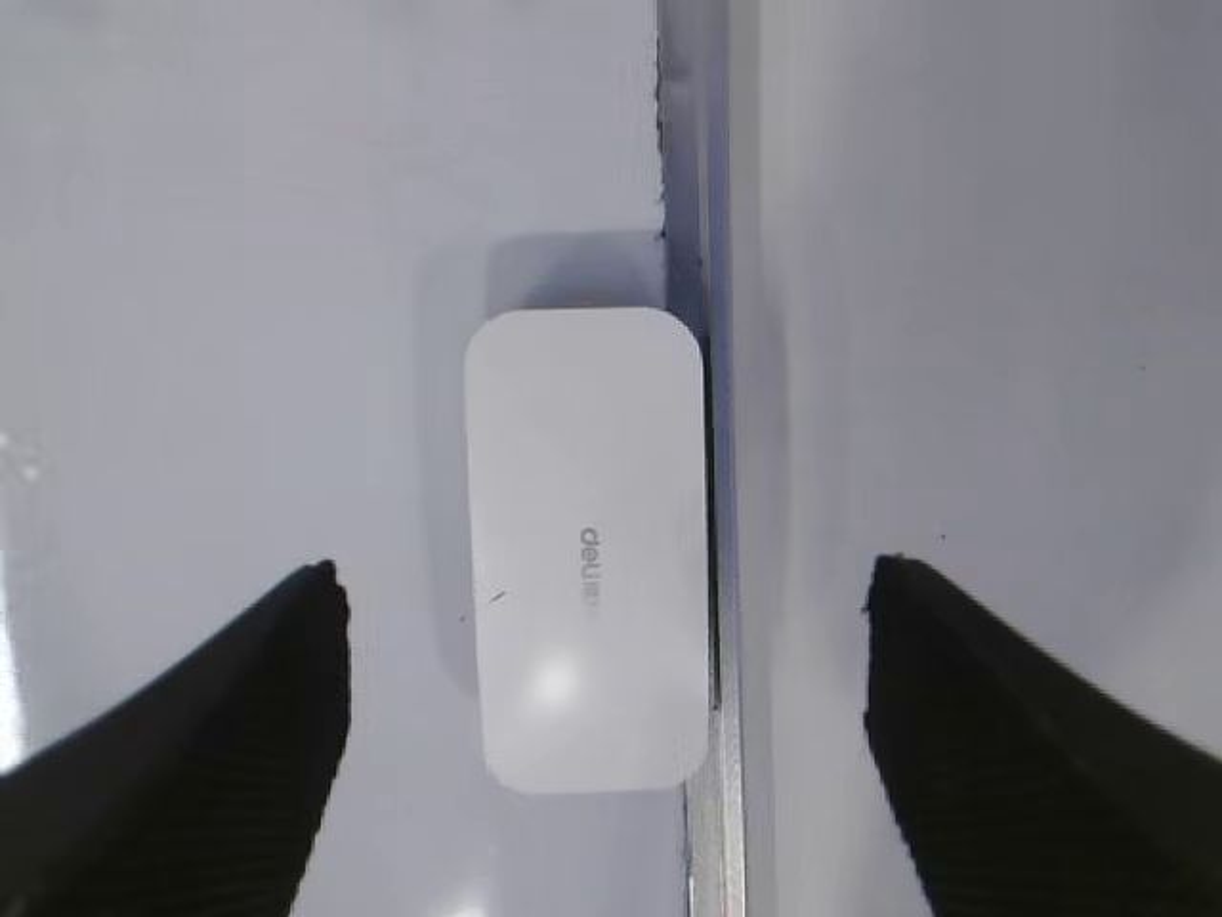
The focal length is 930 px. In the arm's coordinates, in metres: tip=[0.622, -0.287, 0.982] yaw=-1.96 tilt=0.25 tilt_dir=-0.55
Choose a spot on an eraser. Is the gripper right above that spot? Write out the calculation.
Eraser: pixel (590, 547)
Going straight down, the gripper lands at: (579, 438)
Offset right in the image ≈ 0.003 m
Offset up in the image ≈ -0.029 m
Image right, in the arm's axes = (cos(yaw), sin(yaw)) = (cos(-1.96), sin(-1.96)) = (-0.379, -0.925)
Image up, in the arm's axes = (-sin(yaw), cos(yaw)) = (0.925, -0.379)
Move = offset right × image right + offset up × image up = 0.003 × (-0.379, -0.925) + (-0.029) × (0.925, -0.379) = (-0.028, 0.008) m
New position = tip + move = (0.622, -0.287) + (-0.028, 0.008) = (0.594, -0.279) m
Length of the move = √((-0.028)² + 0.008²) = 0.029 m
Lined up (within 0.02 m)? 0.029 ≥ 0.02, so no
